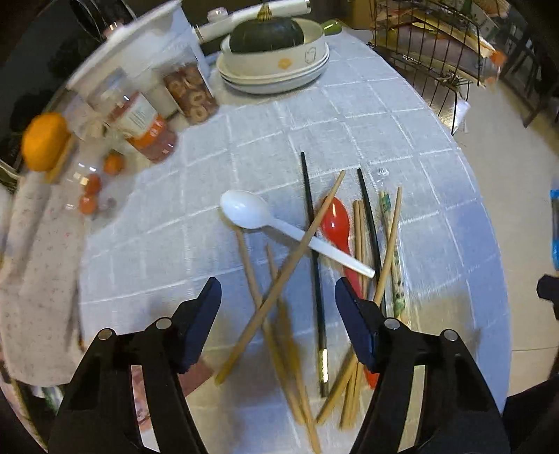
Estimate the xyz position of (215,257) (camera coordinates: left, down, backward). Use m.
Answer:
(0.064, 0.029, -0.209)

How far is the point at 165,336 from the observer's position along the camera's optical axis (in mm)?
67

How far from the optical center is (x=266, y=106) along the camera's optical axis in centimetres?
25.9

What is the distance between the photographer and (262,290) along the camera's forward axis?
19.2 cm

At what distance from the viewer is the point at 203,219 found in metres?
0.223

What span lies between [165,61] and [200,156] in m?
0.140

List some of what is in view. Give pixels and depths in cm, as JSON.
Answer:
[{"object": "white spoon", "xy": [245, 210], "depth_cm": 21.1}]

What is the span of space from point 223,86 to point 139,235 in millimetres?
266

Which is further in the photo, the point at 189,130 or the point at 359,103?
the point at 189,130

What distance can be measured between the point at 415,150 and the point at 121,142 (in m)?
0.440

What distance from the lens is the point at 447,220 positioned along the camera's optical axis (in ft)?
0.580

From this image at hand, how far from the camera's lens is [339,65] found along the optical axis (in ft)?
0.874

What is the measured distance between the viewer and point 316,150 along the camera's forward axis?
225 millimetres

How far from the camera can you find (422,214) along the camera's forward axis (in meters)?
0.184

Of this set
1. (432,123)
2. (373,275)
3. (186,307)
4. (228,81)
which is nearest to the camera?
(186,307)

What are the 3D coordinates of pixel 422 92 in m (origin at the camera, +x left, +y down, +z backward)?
(-0.343, -0.327, -0.352)

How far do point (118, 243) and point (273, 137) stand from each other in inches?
9.95

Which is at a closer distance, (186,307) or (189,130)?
(186,307)
